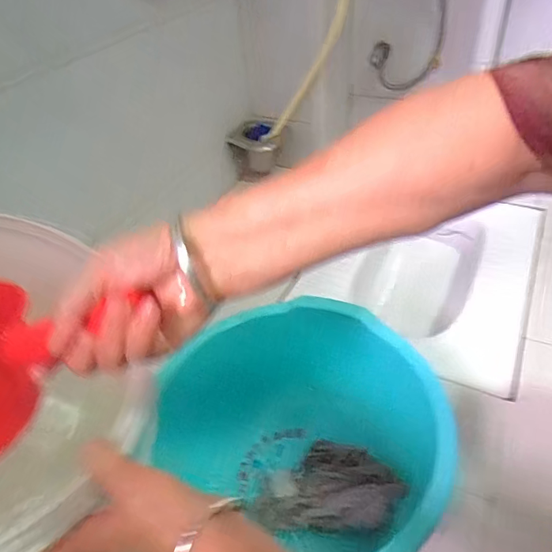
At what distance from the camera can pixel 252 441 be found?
64.3 centimetres

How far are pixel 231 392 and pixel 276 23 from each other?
32.15 inches

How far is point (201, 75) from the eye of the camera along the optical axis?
1066 millimetres

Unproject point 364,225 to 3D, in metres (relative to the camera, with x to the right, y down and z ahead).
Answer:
(0.053, -0.031, 0.272)

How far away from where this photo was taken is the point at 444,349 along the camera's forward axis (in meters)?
0.771

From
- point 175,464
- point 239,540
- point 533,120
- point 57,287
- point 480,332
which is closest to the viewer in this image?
point 533,120

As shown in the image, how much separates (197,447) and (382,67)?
103.7 cm

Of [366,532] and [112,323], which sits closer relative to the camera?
[112,323]

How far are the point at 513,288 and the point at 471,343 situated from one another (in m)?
0.112

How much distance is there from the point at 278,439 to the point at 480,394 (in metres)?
0.313

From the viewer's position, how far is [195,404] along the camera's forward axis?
24.74 inches

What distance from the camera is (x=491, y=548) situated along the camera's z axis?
57.0 centimetres

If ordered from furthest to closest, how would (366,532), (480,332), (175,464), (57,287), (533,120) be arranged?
(480,332) > (175,464) > (366,532) > (57,287) > (533,120)

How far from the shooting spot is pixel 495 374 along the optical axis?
0.748 meters

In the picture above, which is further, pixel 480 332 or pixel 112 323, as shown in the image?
pixel 480 332

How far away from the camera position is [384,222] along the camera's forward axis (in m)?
0.274

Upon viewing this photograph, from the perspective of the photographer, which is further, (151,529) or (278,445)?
(278,445)

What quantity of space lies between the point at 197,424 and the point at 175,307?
0.406 meters

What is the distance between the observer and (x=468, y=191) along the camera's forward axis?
271mm

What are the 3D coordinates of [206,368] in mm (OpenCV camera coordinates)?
(-96, 128, 630)

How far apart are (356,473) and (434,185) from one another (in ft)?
1.338

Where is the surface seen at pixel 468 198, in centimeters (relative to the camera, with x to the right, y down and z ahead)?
(11.8, -4.7, 27.8)

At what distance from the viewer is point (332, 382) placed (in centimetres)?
63.7
